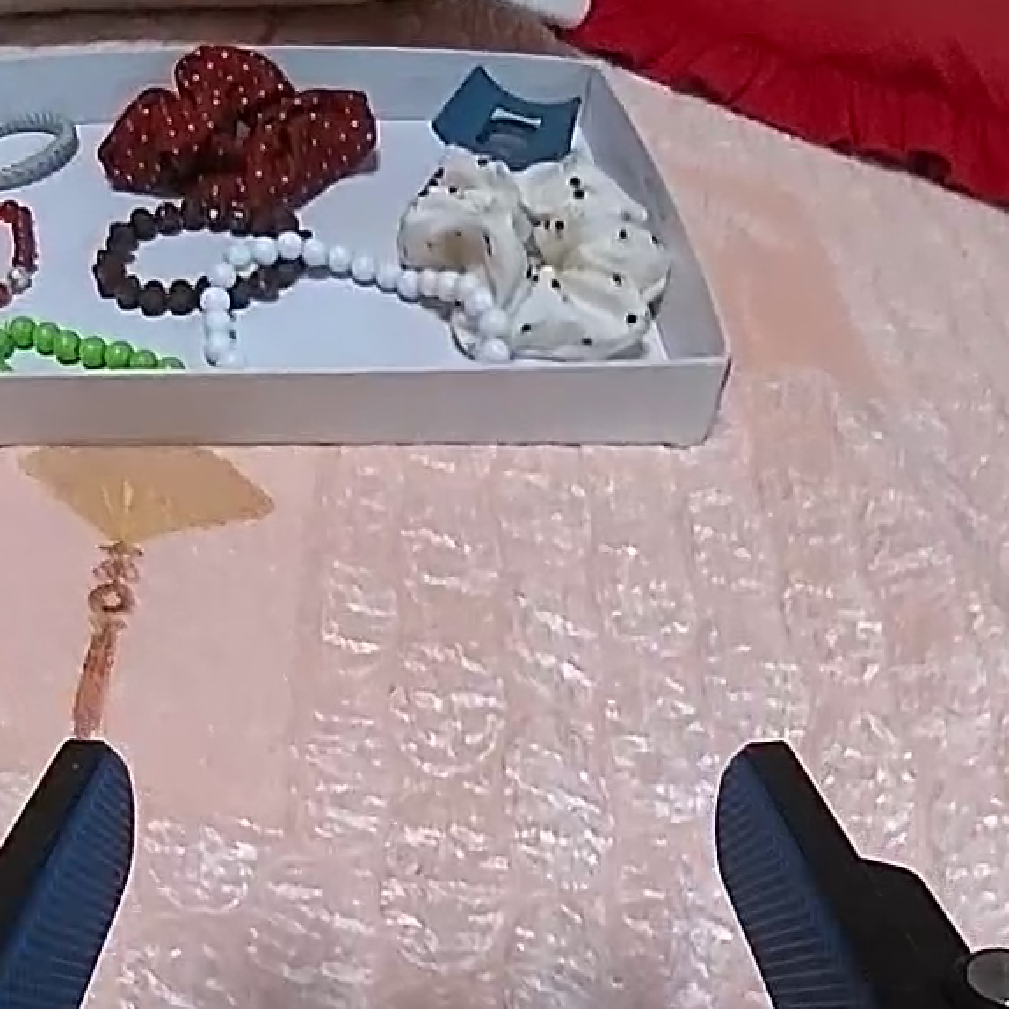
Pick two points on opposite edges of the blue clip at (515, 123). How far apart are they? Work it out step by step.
Real size ≈ 5.2 cm
Edges: (448, 100), (572, 143)
Size in pixels = √((572 − 448)² + (143 − 100)²) = 131 px
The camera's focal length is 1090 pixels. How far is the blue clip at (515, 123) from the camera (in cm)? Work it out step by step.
Distance from the camera = focal length × real size / size in pixels = 1090 × 5.2 / 131 = 43.3 cm
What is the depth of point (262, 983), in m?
0.208
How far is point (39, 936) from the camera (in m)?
0.084
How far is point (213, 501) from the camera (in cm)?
30.0
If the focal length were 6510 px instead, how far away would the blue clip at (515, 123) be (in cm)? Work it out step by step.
Distance from the camera = focal length × real size / size in pixels = 6510 × 5.2 / 131 = 258.4 cm
